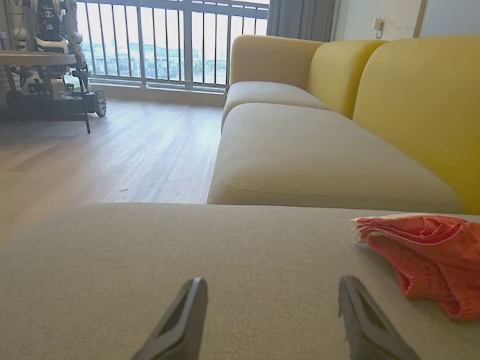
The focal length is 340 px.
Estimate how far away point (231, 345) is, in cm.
26.7
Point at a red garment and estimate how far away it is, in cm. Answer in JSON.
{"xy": [467, 264], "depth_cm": 29.3}
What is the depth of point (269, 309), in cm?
30.4
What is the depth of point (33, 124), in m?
2.217
